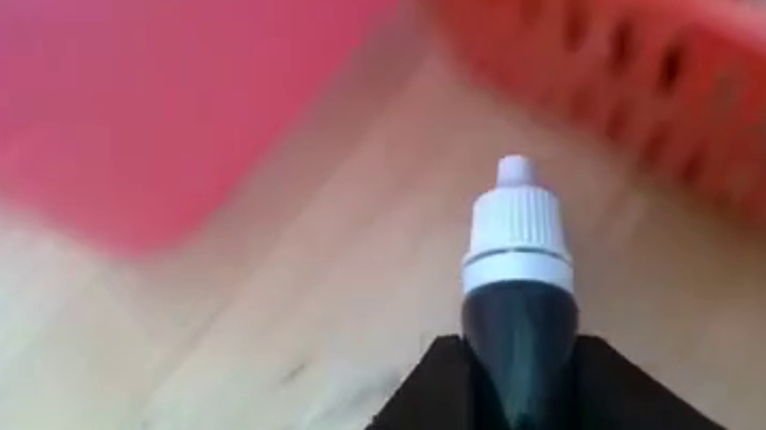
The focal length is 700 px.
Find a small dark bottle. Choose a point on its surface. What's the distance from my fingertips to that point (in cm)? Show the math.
Where the fingertips would meet: at (523, 363), depth ≈ 11.0 cm
Small dark bottle: at (516, 313), depth ≈ 8.8 cm
Ahead = object depth − fingertip depth = 8.8 − 11.0 = -2.2 cm
Right of the fingertips ≈ -0.3 cm
Down from the fingertips ≈ -1.0 cm
Distance = √(ahead² + right² + down²) = √((-2.2)² + (-0.3)² + (-1.0)²) = 2.4 cm
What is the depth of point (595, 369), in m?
0.094
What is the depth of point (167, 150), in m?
0.121
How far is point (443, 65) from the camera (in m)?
0.121
